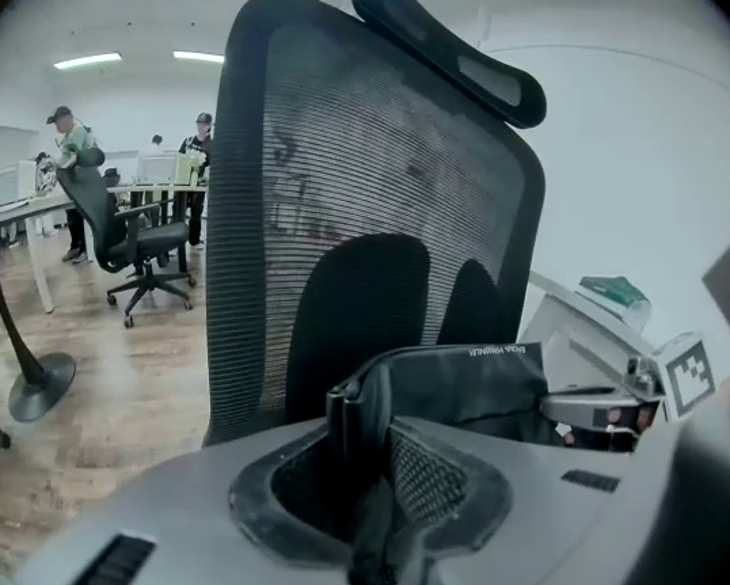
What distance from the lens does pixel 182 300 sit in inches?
48.07

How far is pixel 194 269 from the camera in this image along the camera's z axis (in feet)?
5.493

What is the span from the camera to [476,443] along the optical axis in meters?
0.069

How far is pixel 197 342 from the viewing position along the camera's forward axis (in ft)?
3.156

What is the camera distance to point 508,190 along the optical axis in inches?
12.07

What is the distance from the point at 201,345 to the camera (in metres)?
0.964
